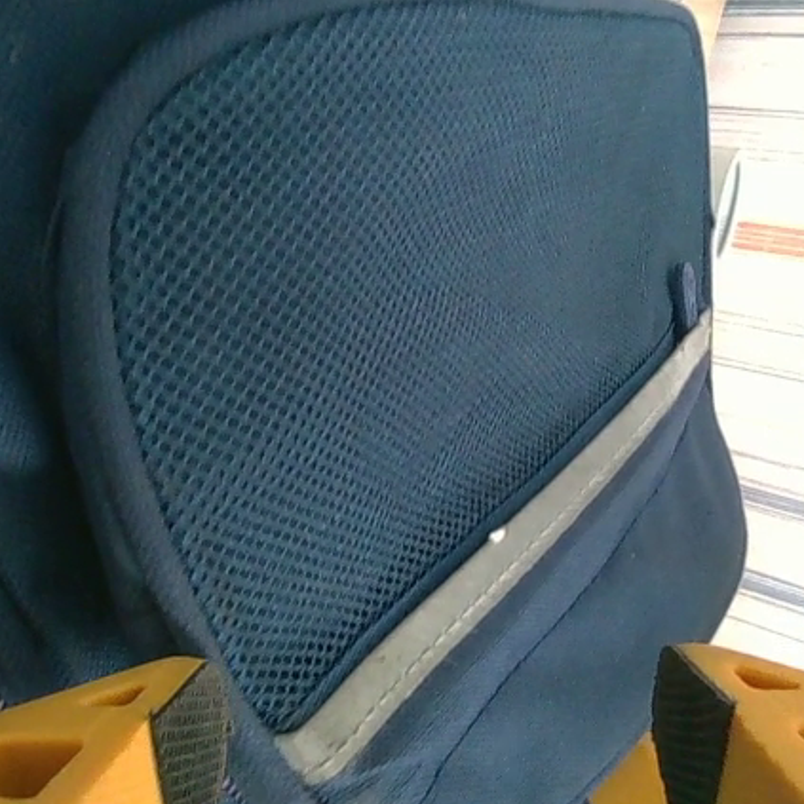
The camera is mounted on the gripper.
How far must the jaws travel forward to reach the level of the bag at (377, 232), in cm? Roughly 4.8 centimeters ahead of the tips.
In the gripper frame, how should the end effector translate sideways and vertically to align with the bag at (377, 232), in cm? Shift 0.9 centimeters left and 4.6 centimeters up.
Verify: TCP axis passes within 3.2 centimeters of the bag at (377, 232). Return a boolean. false
